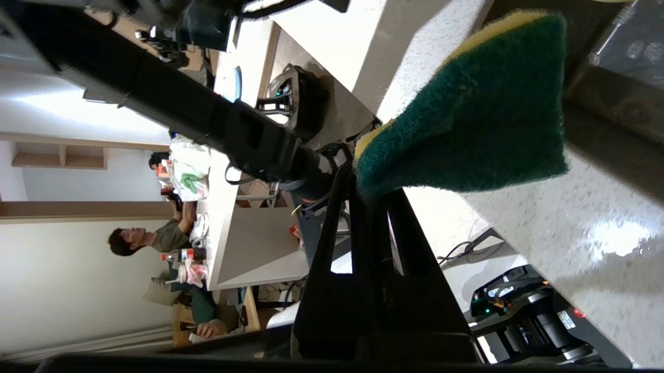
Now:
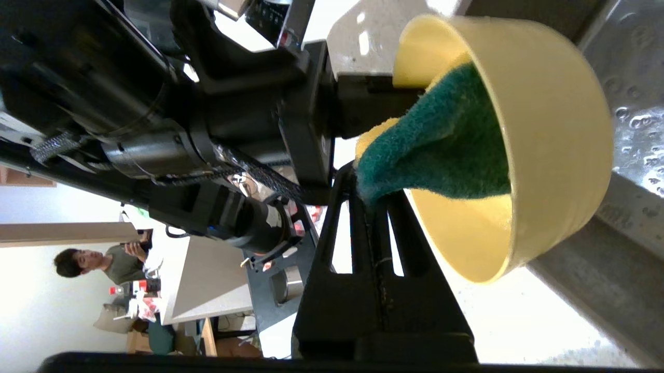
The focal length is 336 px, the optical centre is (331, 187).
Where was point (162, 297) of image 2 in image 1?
[208, 264]
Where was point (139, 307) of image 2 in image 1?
[187, 273]
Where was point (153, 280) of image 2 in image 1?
[199, 249]
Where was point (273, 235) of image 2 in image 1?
[324, 182]
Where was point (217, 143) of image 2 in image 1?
moved
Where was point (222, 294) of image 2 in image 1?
[265, 264]
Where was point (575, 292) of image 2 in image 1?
[648, 183]
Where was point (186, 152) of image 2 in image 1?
moved
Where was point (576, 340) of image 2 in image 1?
[648, 225]
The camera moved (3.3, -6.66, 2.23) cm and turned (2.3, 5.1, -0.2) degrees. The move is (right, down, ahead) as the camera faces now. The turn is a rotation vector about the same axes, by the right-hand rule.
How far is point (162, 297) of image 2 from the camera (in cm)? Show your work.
Same point in image 1: (208, 264)
Lens distortion: small
With the camera's turn undone = (208, 264) rotated by (-2.3, -5.1, 0.2) degrees = (171, 281)
Disparity in y = 281 − 297 = -16 px
Pixels from centre = 281 − 187 = 94 px
Depth = (focal length × move down − pixels from centre × move ahead) / disparity = (336 × (-6.66) − 94 × 2.23) / (-16) = (-2237.76 − 209.62) / (-16) = -2447.38 / (-16) = 153.0 cm
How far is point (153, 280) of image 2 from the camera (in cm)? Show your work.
Same point in image 1: (199, 249)
Lens distortion: small
With the camera's turn undone = (199, 249) rotated by (-2.3, -5.1, 0.2) degrees = (162, 265)
Disparity in y = 265 − 280 = -15 px
Pixels from centre = 265 − 187 = 78 px
Depth = (focal length × move down − pixels from centre × move ahead) / disparity = (336 × (-6.66) − 78 × 2.23) / (-15) = (-2237.76 − 173.94) / (-15) = -2411.7 / (-15) = 160.8 cm
